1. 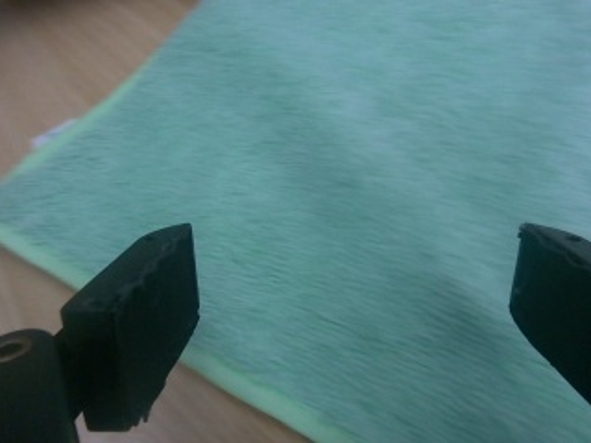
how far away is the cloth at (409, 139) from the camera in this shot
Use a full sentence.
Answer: The camera's distance to the cloth at (409, 139) comes out to 162 millimetres.
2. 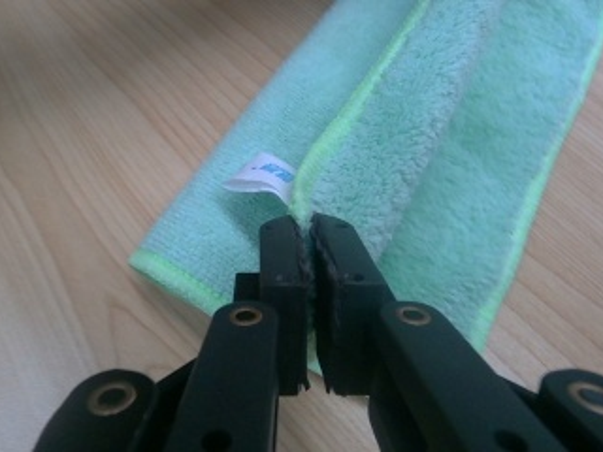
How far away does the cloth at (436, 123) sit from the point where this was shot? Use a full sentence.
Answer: The camera is separated from the cloth at (436, 123) by 167 millimetres.
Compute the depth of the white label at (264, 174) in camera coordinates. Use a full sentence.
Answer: In this image, the depth of the white label at (264, 174) is roughly 160 millimetres.
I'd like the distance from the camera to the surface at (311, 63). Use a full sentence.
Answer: The camera is separated from the surface at (311, 63) by 197 millimetres.
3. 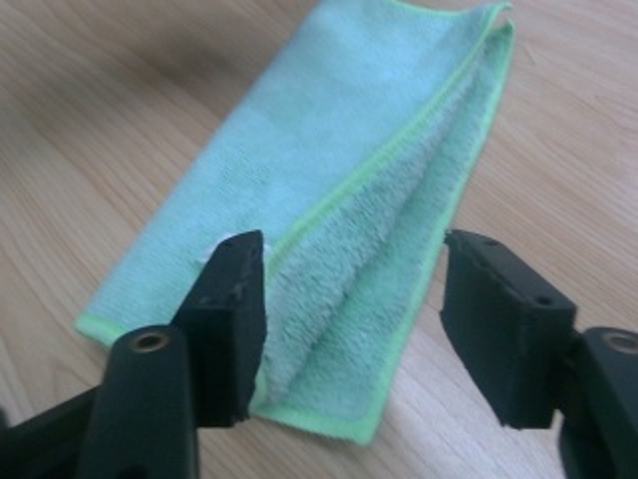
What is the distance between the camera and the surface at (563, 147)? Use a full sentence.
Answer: The camera is separated from the surface at (563, 147) by 218 millimetres.
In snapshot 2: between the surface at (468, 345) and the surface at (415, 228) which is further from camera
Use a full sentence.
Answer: From the camera's viewpoint, the farther of the surface at (468, 345) and the surface at (415, 228) is the surface at (415, 228).
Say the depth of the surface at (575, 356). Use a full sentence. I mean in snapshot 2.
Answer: The distance between the lens and the surface at (575, 356) is 143 millimetres.
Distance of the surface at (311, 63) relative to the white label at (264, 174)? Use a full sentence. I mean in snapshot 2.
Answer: The white label at (264, 174) and the surface at (311, 63) are 71 millimetres apart.
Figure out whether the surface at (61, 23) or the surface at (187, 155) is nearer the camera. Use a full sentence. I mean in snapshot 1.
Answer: Comparing the surface at (187, 155) with the surface at (61, 23), the nearer to the camera is the surface at (187, 155).
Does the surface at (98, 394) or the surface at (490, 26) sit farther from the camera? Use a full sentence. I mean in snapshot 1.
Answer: Given the surface at (98, 394) and the surface at (490, 26), the farther one from the lens is the surface at (490, 26).
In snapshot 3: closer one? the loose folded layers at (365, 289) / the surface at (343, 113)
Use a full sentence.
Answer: Comparing the loose folded layers at (365, 289) with the surface at (343, 113), the nearer to the camera is the loose folded layers at (365, 289).
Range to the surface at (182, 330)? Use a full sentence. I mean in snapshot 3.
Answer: From where the picture was taken, the surface at (182, 330) is about 73 millimetres away.
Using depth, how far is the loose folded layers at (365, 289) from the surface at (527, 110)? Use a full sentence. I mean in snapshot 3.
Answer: distance from the loose folded layers at (365, 289) to the surface at (527, 110) is roughly 139 millimetres
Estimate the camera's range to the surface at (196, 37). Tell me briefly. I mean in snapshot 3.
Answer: The surface at (196, 37) is at a depth of 282 millimetres.
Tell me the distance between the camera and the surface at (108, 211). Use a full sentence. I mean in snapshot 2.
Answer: Looking through the camera, the surface at (108, 211) is about 167 millimetres away.
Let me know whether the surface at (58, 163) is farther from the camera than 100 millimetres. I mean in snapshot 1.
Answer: yes
